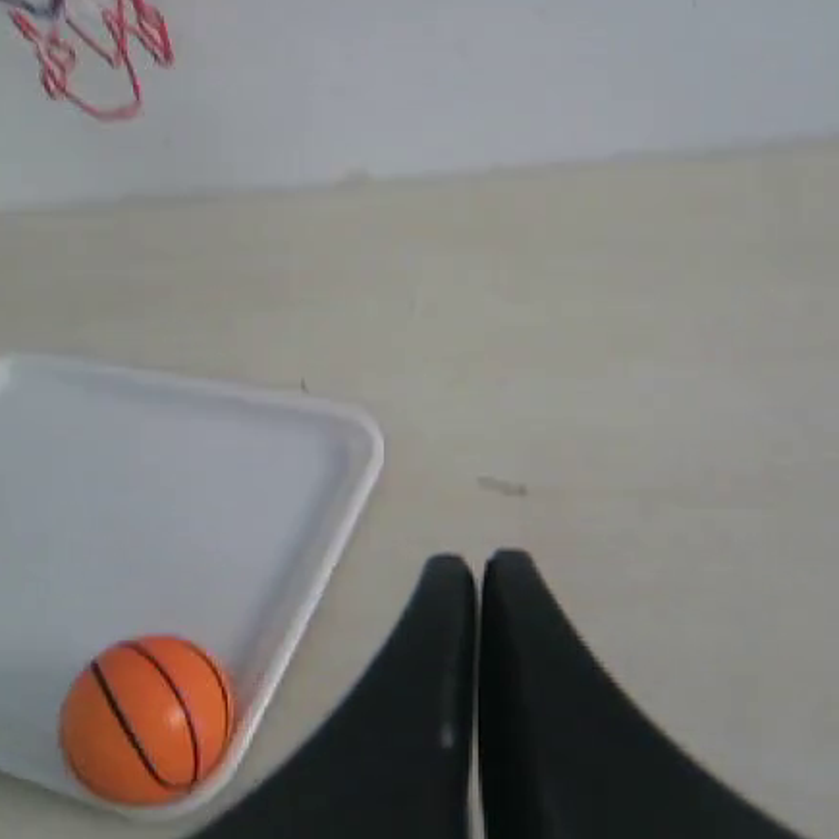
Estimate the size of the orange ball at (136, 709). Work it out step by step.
Physical span ≈ 5.7 cm
Edges: (90, 664), (205, 778)
Span in the image = √((205 - 90)² + (778 - 664)²) = 162 px
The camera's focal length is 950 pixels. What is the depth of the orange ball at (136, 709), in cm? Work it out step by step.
Depth = focal length × physical span / span in the image = 950 × 5.7 / 162 = 33.4 cm
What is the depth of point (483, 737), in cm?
10.3
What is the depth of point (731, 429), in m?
0.42
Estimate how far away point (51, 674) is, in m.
0.41
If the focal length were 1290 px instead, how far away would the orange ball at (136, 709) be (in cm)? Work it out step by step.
Depth = focal length × physical span / span in the image = 1290 × 5.7 / 162 = 45.4 cm
